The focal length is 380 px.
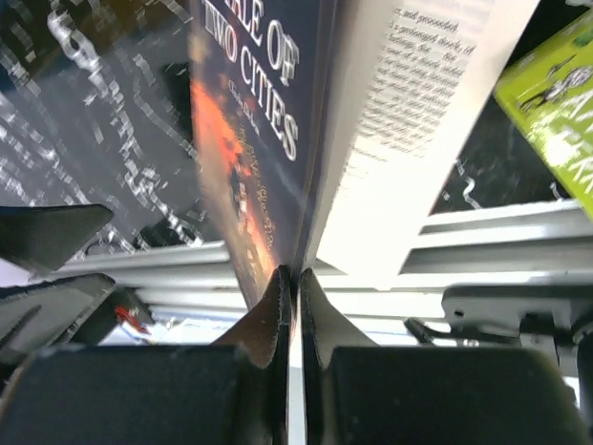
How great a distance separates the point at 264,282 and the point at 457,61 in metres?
0.13

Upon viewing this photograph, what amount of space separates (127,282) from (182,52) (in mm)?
363

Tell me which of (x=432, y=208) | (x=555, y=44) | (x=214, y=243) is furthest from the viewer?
(x=214, y=243)

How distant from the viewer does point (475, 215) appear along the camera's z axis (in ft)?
0.65

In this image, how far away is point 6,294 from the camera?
191 millimetres

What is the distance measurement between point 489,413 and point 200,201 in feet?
0.97

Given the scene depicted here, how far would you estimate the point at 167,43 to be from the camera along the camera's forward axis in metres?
0.23

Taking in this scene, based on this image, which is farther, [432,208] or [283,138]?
[432,208]

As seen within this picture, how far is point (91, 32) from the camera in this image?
0.25m

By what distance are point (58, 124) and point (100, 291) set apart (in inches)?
8.22

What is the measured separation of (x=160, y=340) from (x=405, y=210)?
1.560 ft

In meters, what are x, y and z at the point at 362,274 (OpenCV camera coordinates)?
(0.046, 0.036, 0.260)

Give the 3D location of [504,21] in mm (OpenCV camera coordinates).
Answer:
(80, -77, 143)

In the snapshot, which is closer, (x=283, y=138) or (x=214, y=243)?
(x=283, y=138)

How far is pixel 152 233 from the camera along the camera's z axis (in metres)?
0.38

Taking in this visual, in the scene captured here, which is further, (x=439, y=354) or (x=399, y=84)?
(x=399, y=84)

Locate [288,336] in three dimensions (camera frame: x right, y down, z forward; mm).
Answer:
(-2, 25, 82)

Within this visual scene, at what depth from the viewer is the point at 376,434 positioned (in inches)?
1.13

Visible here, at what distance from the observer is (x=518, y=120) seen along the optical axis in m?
0.14

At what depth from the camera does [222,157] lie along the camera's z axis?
0.20m

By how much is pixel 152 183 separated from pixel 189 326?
0.746ft

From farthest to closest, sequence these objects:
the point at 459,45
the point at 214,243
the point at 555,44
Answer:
the point at 214,243 > the point at 459,45 > the point at 555,44

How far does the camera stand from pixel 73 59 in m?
0.28
